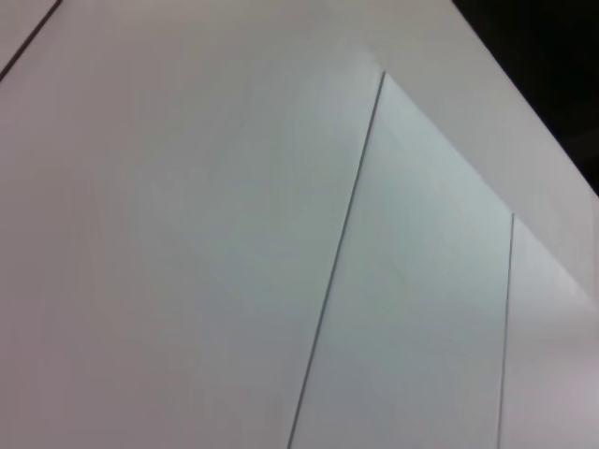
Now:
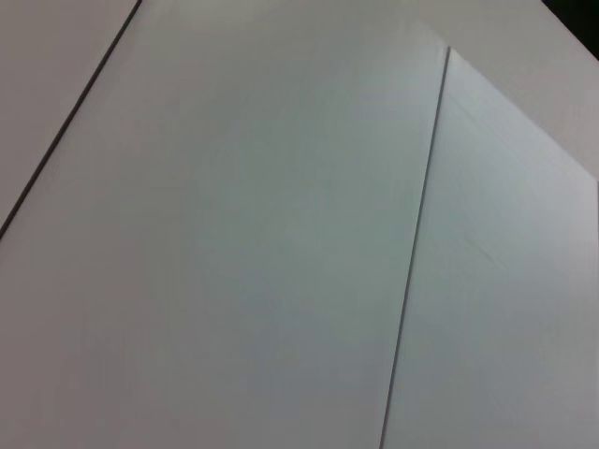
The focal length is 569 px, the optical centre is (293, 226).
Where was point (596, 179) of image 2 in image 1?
[511, 211]
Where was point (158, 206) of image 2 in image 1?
[68, 207]
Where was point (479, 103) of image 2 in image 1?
[409, 129]
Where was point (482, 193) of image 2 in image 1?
[404, 217]
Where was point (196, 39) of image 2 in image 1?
[127, 34]
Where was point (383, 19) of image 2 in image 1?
[323, 36]
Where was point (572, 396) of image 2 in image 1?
[471, 420]
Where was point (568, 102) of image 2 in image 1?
[491, 136]
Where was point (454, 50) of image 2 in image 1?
[388, 76]
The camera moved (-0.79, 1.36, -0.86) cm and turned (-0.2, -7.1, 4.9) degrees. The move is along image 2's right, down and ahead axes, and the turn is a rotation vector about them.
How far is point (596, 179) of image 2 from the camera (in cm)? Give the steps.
In image 1: (511, 211)
Lens distortion: small
Corrected for the turn = (511, 211) rotated by (0.2, 7.1, -4.9) degrees = (594, 185)
Shift in y = 185 − 179 = 6 px, too small to triangulate
Estimated depth ≈ 102.6 cm
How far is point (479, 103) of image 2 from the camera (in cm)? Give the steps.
In image 1: (409, 129)
Lens distortion: small
Corrected for the turn = (409, 129) rotated by (0.2, 7.1, -4.9) degrees = (476, 111)
Shift in y = 111 − 103 = 8 px, too small to triangulate
Estimated depth ≈ 86.7 cm
